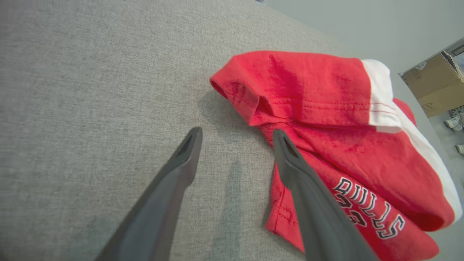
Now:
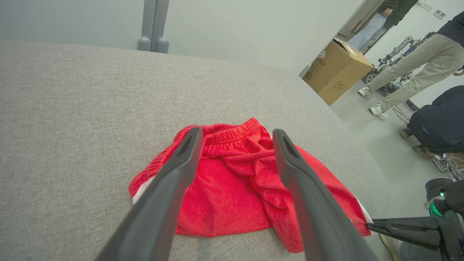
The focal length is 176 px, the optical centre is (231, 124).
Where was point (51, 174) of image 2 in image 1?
[198, 84]
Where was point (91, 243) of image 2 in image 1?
[228, 162]
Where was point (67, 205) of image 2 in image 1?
[210, 118]
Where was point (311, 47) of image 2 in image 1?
[414, 53]
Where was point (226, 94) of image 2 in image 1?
hidden
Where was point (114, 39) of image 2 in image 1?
out of view
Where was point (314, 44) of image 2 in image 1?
[419, 50]
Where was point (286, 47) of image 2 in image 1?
[386, 45]
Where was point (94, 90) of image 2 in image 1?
[230, 20]
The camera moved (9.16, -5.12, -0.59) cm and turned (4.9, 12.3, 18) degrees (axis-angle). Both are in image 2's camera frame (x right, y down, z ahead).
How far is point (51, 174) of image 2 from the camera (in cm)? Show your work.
Same point in image 1: (198, 84)
Lens distortion: too large to triangulate
Depth by eye ≈ 14.5 cm
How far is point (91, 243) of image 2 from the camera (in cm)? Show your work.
Same point in image 1: (228, 162)
Lens distortion: too large to triangulate
Depth by eye ≈ 13.2 cm
